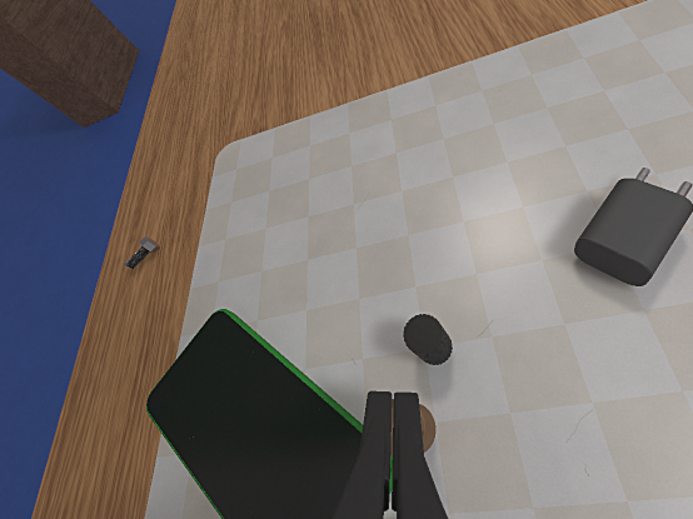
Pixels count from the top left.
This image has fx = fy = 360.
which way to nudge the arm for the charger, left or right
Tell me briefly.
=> The charger? right.
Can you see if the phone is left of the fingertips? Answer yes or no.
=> yes
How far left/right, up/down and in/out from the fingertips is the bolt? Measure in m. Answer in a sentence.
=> Head 0.205 metres left, 0.031 metres up and 0.149 metres forward.
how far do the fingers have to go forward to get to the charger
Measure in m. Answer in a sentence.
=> It's 0.034 metres.
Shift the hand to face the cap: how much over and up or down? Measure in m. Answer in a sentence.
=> Shift it 0.016 metres right and 0.016 metres up.
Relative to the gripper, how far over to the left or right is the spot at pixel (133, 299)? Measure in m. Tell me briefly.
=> 0.205 metres left, roughly.
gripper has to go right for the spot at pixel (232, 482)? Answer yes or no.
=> no
